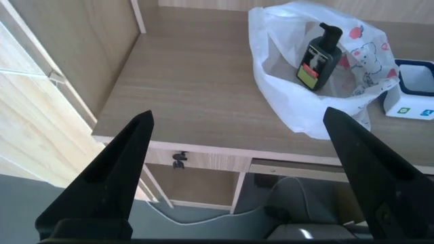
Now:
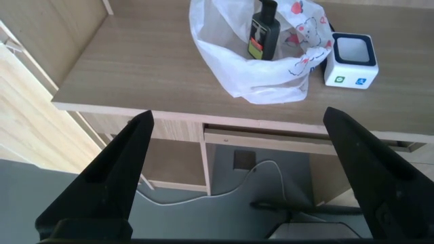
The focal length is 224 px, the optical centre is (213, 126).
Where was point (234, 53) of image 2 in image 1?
[306, 90]
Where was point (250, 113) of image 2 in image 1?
[311, 149]
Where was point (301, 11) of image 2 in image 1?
[360, 36]
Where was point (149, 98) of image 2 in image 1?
[198, 131]
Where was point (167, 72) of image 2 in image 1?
[214, 100]
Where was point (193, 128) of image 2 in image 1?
[241, 161]
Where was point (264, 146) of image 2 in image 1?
[312, 177]
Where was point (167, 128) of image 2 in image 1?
[211, 160]
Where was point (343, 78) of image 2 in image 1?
[408, 109]
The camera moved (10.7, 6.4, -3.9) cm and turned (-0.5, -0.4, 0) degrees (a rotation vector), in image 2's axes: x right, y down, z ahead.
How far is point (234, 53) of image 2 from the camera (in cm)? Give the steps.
Same point in image 1: (306, 90)
Lens distortion: small
With the camera's turn undone = (306, 90) rotated by (0.5, 0.4, 0) degrees = (308, 88)
Disparity in x = 308 − 234 = 74 px
Pixels from centre = 308 − 213 = 95 px
Depth = (focal length × move right − pixels from centre × move ahead) / disparity = (224 × 10.7 − 95 × (-3.9)) / 74 = (2396.8 − (-370.5)) / 74 = 2767.3 / 74 = 37.4 cm
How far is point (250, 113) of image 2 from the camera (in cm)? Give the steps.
Same point in image 1: (311, 149)
Lens distortion: small
With the camera's turn undone = (311, 149) rotated by (0.5, 0.4, 0) degrees = (313, 147)
Disparity in x = 313 − 250 = 63 px
Pixels from centre = 313 − 213 = 100 px
Depth = (focal length × move right − pixels from centre × move ahead) / disparity = (224 × 10.7 − 100 × (-3.9)) / 63 = (2396.8 − (-390)) / 63 = 2786.8 / 63 = 44.2 cm
